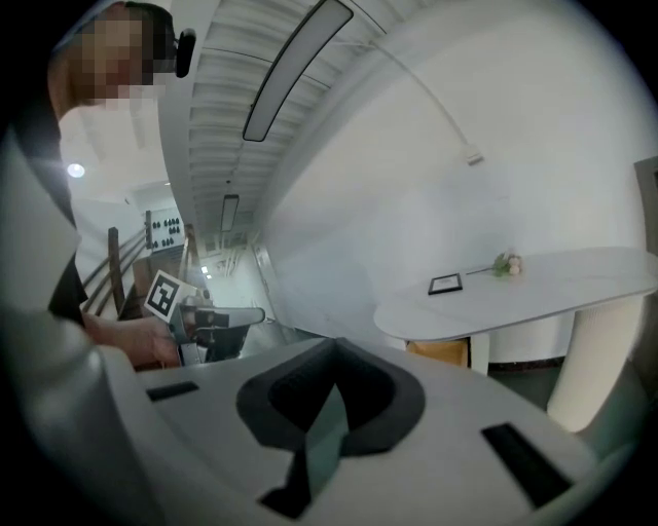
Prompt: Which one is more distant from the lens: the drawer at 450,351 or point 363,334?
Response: point 363,334

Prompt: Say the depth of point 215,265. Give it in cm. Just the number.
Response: 347.5

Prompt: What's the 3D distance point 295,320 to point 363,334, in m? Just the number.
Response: 1.522

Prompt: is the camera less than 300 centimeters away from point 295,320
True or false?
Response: True

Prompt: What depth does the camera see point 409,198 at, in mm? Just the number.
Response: 878

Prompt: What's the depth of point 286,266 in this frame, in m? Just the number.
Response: 2.333

